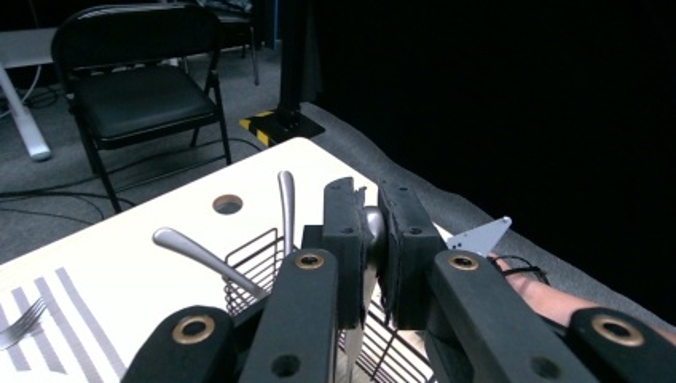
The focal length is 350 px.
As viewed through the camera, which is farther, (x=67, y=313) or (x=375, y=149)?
(x=375, y=149)

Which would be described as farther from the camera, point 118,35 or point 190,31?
point 190,31

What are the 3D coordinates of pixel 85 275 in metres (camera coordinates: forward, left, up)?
(0.450, 0.330, -0.111)

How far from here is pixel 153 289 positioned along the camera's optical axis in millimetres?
448

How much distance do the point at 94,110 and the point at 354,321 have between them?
1.273 metres

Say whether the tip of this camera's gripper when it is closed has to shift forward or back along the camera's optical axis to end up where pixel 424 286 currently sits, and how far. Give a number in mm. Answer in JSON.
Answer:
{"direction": "back", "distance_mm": 33}

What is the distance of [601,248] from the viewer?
111.8 cm

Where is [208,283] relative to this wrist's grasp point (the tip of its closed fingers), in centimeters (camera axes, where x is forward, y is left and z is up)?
(35.3, 18.4, -11.8)

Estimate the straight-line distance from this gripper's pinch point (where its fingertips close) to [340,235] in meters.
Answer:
0.036

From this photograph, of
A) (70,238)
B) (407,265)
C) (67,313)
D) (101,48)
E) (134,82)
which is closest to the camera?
(407,265)

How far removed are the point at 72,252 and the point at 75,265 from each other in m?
0.026

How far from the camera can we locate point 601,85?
927 millimetres

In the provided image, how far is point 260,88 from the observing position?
7.265 ft

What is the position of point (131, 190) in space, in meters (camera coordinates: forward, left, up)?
(1.394, 0.832, 0.000)

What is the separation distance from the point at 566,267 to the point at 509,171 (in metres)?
0.429

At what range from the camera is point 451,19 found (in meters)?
1.136

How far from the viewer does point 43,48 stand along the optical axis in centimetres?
149.9

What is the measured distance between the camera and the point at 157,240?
293 mm

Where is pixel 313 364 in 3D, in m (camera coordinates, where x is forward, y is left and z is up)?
(0.047, 0.003, -0.024)

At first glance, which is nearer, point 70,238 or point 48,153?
point 70,238

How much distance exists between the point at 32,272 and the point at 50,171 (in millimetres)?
1296

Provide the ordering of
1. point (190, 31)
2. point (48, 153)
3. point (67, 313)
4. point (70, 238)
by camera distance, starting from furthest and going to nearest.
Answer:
point (48, 153)
point (190, 31)
point (70, 238)
point (67, 313)

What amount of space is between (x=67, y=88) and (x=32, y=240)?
0.594 meters

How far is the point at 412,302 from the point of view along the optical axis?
0.082 meters

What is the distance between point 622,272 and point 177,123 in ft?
4.999

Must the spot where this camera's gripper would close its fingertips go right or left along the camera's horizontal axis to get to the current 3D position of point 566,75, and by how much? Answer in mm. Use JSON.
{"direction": "right", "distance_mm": 645}

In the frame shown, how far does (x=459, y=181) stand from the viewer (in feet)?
4.638
